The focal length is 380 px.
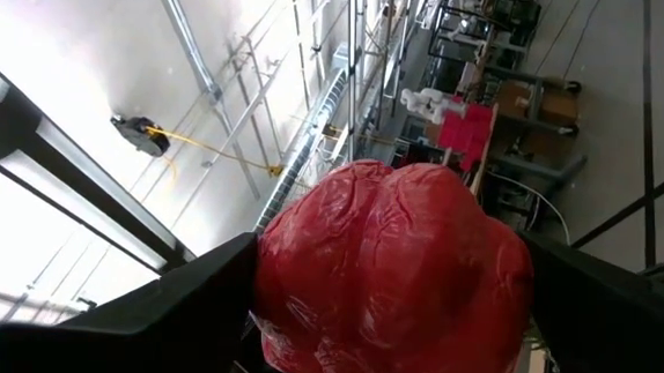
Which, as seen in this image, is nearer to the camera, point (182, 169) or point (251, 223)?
point (182, 169)

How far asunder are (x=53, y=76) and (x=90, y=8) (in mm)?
431

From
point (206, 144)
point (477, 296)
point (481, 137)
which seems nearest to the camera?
point (477, 296)

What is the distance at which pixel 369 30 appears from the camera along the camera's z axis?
5228 mm

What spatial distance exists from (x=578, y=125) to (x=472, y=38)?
2421 mm

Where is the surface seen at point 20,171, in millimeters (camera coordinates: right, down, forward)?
(-970, -47, 1196)

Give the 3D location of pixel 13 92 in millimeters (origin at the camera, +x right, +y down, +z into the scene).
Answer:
(-926, -273, 1116)

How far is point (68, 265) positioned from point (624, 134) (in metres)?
3.71

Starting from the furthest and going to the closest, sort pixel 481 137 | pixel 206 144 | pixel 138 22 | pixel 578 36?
pixel 578 36 > pixel 206 144 > pixel 481 137 > pixel 138 22

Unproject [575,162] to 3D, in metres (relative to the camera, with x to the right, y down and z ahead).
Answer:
(1.915, -0.191, 2.831)

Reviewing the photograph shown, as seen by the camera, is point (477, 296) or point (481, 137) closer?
point (477, 296)

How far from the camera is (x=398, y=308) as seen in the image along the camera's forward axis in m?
0.08

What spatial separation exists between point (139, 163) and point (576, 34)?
4.47 meters

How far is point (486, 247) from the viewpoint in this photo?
86 millimetres

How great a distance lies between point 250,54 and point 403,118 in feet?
9.22

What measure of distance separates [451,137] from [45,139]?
8.641 ft

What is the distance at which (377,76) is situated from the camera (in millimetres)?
5479

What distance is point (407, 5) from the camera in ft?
16.53

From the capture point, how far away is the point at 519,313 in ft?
0.28

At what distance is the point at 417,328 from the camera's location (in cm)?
8.0

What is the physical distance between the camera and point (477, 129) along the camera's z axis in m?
2.94

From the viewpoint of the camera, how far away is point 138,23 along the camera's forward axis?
7.885ft

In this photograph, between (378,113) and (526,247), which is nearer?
(526,247)
